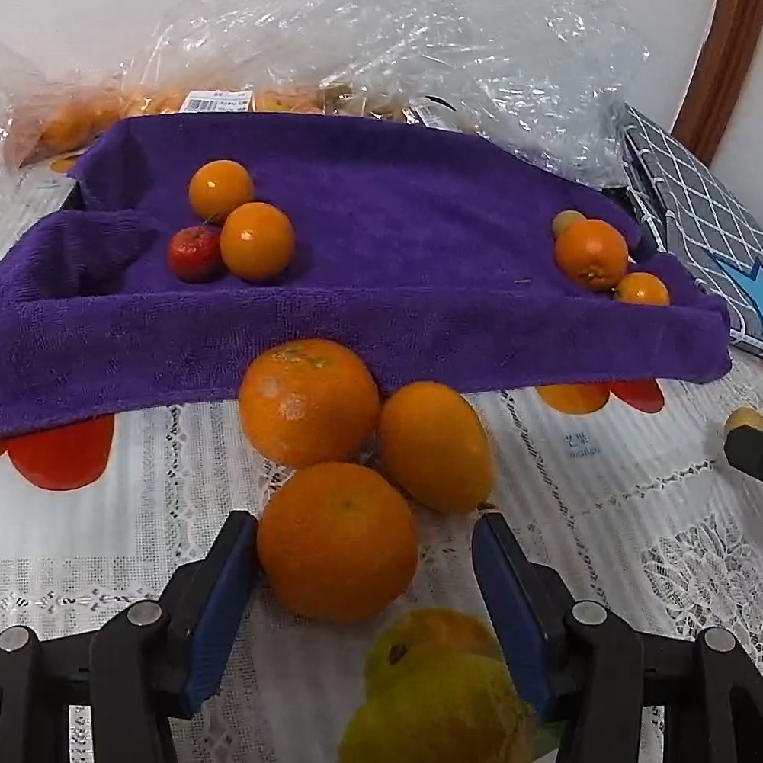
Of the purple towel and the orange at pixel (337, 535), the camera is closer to the orange.
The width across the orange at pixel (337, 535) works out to 38 mm.
